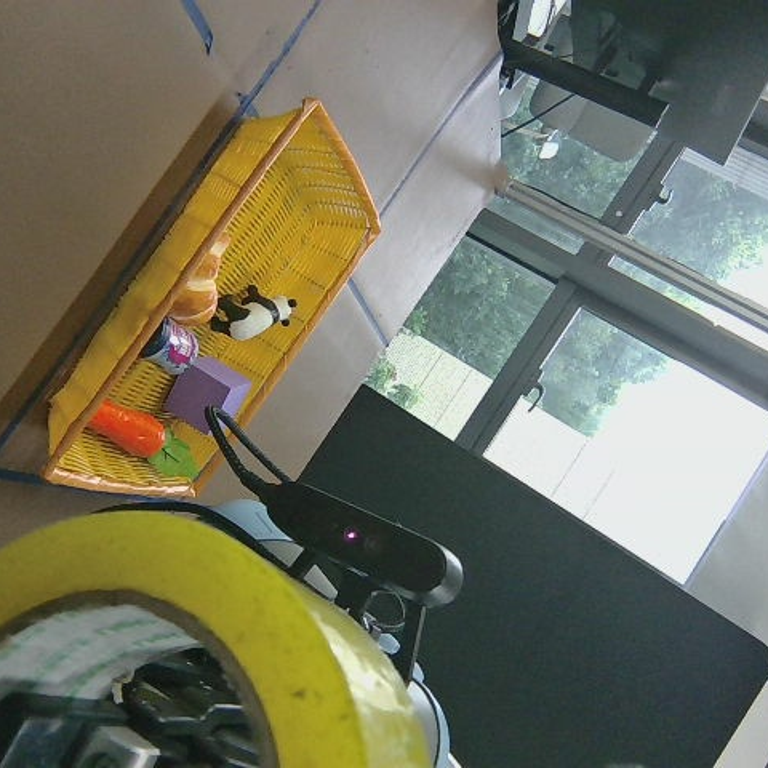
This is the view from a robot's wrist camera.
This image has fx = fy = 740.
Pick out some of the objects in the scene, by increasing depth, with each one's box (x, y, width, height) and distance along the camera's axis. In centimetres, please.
- toy croissant: [170, 234, 60, 92]; 68.0 cm
- small can: [139, 317, 59, 59]; 69.1 cm
- orange toy carrot: [88, 400, 78, 58]; 75.0 cm
- purple block: [165, 357, 86, 77]; 79.1 cm
- toy panda: [210, 285, 88, 56]; 80.4 cm
- yellow woven basket: [43, 99, 338, 397]; 83.6 cm

